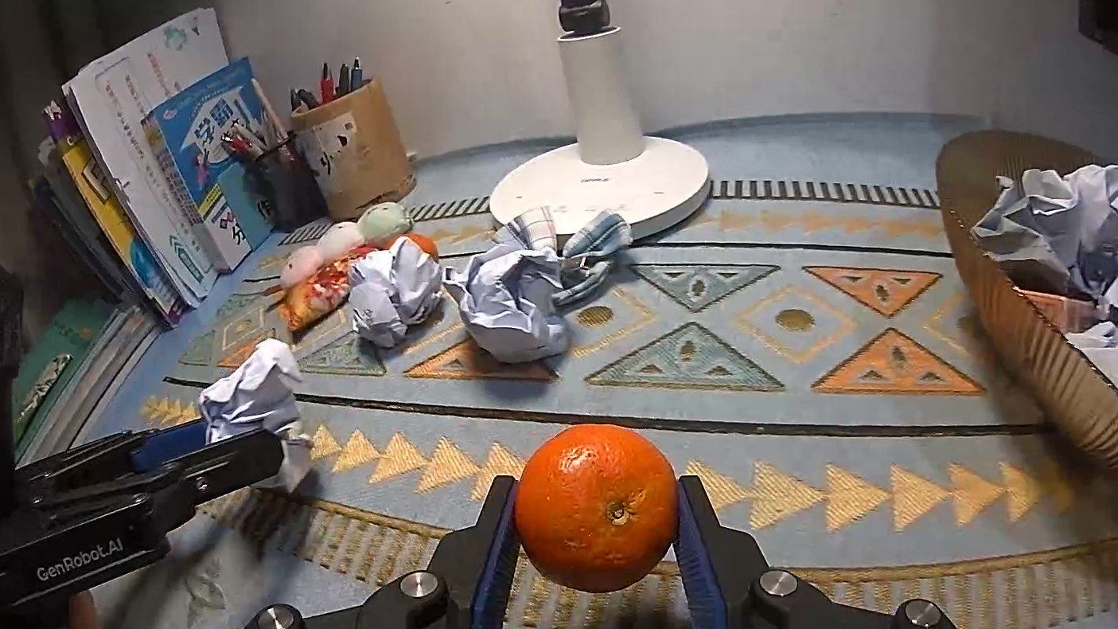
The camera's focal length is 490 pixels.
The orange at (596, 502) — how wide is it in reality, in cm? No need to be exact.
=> ~4 centimetres
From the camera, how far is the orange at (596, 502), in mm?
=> ~101 millimetres
